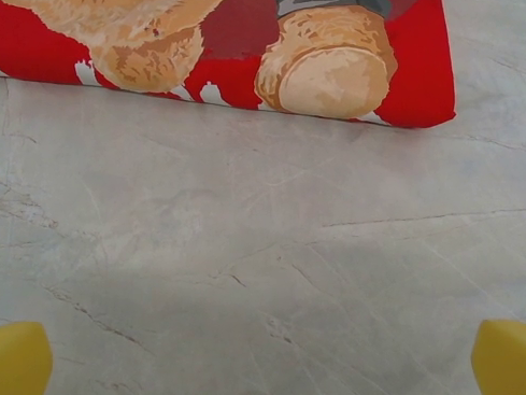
Q: how far should the hand go to the side and up or down to be in front of the red t-shirt located at column 222, row 23
Use centimeters. No need to be exact. Answer in a sentence.
A: Depth aside, aligning with the red t-shirt located at column 222, row 23 needs a move of 2 cm to the left and 5 cm up.
Q: Advance the TCP 30 cm along its approach direction: would it remain short of the red t-shirt located at column 222, row 23?
A: nope
